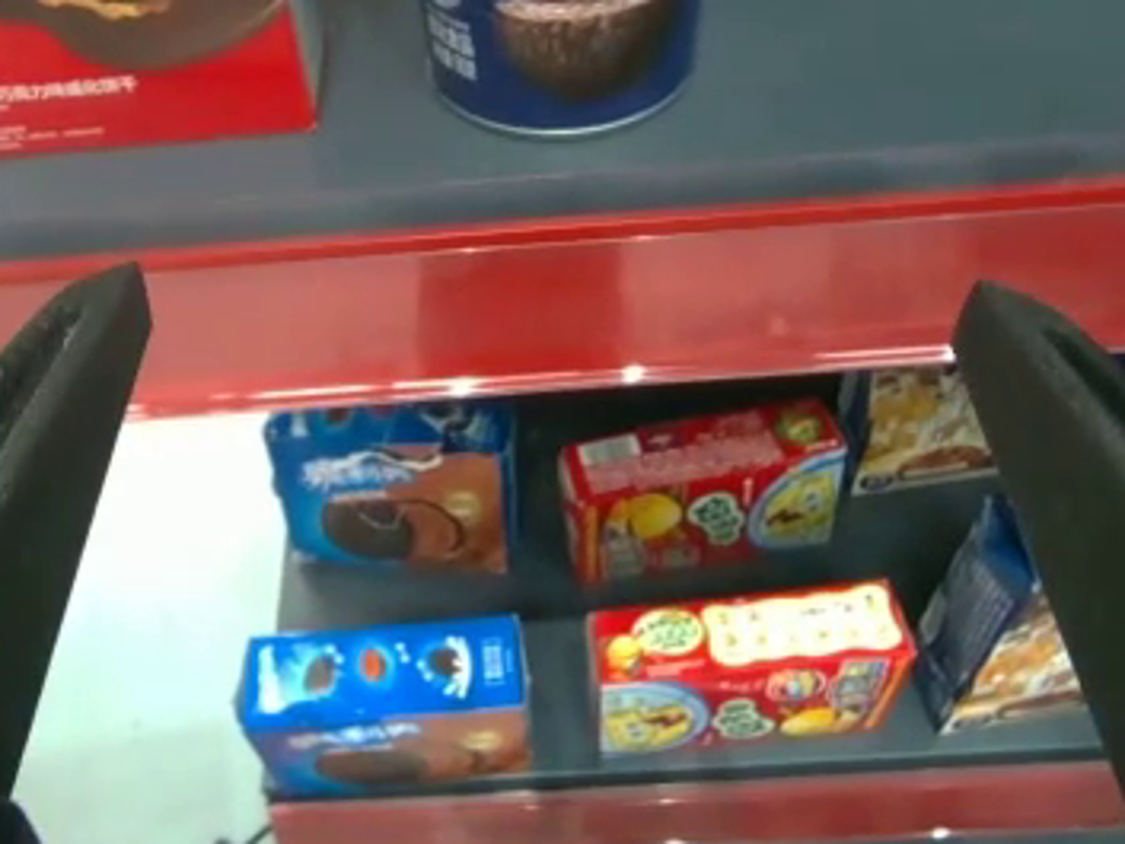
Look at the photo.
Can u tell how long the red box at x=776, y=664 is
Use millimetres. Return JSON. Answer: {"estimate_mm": 142}
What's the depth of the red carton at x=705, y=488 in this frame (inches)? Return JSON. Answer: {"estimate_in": 21.0}
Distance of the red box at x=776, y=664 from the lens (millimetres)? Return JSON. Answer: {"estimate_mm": 464}
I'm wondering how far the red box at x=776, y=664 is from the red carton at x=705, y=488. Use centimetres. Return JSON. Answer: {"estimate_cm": 10.0}
